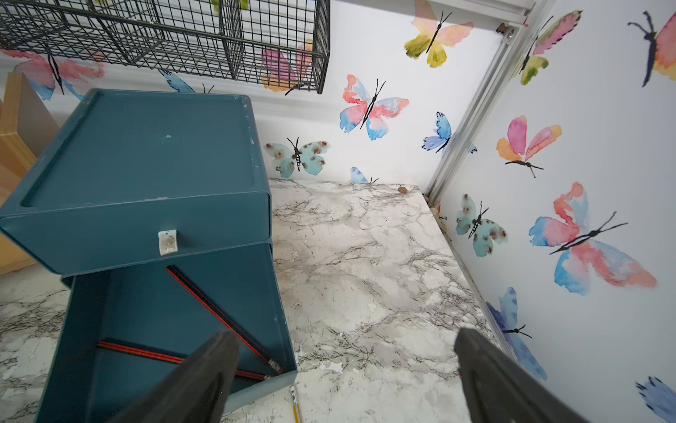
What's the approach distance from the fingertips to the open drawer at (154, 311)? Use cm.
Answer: The approach depth from the fingertips to the open drawer at (154, 311) is about 12.9 cm.
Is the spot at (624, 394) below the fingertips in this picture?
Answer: Yes.
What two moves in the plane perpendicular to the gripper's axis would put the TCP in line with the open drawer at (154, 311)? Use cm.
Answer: The alignment correction needed for the open drawer at (154, 311) in the end effector's frame is 21.3 cm to the left and 12.8 cm down.
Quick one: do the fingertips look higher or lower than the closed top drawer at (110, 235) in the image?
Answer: In the image, the fingertips appear lower than the closed top drawer at (110, 235).
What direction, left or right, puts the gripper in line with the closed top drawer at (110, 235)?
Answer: In the photo, the closed top drawer at (110, 235) is found to the left of the gripper.
